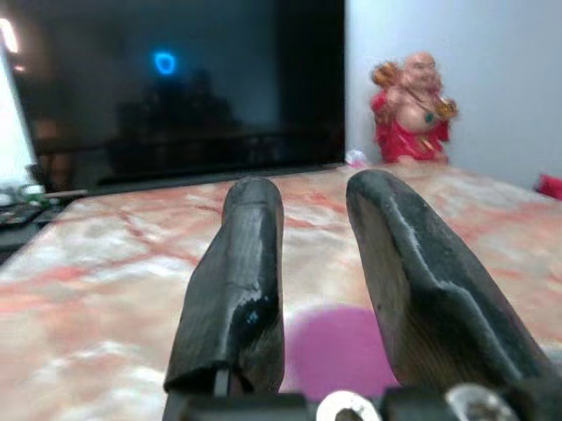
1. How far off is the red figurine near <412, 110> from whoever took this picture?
Around 1200 millimetres.
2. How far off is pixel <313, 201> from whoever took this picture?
Around 670 millimetres.
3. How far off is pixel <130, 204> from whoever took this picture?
Around 729 millimetres.
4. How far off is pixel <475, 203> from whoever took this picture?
Around 610 millimetres.
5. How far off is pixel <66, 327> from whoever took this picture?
Around 341 millimetres.
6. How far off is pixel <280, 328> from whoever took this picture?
Around 77 millimetres.
